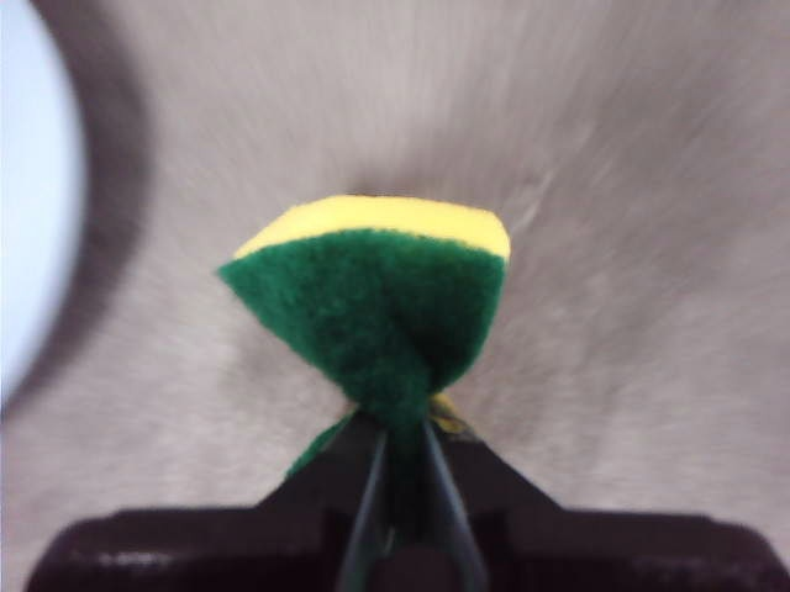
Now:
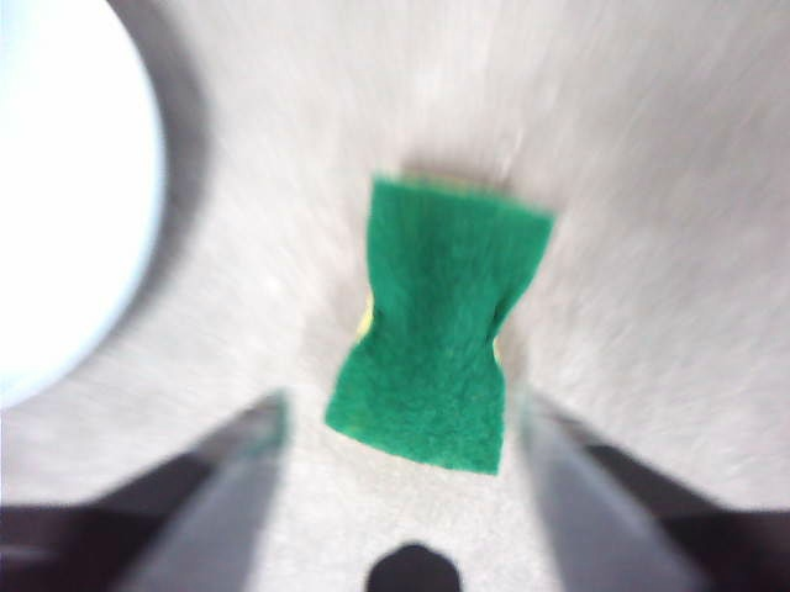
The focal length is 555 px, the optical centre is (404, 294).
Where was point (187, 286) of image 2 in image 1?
[111, 355]
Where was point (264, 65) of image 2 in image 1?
[225, 71]
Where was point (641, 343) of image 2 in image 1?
[692, 433]
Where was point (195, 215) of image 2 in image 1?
[126, 261]
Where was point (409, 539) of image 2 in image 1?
out of view
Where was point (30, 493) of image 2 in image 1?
out of view
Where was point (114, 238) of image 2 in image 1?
[11, 291]
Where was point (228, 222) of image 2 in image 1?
[171, 271]
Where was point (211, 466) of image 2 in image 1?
on the gripper
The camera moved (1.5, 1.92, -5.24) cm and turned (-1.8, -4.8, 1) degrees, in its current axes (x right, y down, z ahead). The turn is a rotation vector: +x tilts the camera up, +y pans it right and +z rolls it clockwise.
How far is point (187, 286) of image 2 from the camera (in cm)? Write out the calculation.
Same point in image 1: (111, 355)
Lens distortion: small
With the camera's turn undone = (111, 355) rotated by (1.8, 4.8, -1) degrees = (170, 340)
Parallax in y = 340 - 286 = 54 px
Pixels from centre = 340 - 294 = 46 px
Depth = (focal length × move down - pixels from centre × move ahead) / parallax = (555 × 1.92 - 46 × (-5.24)) / 54 = (1065.6 - (-241.04)) / 54 = 1306.64 / 54 = 24.2 cm
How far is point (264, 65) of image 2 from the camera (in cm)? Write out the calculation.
Same point in image 1: (225, 71)
Lens distortion: small
With the camera's turn undone = (225, 71) rotated by (1.8, 4.8, -1) degrees = (269, 59)
Parallax in y = 59 - 65 = -6 px, too small to triangulate
Depth by eye ≈ 24.0 cm
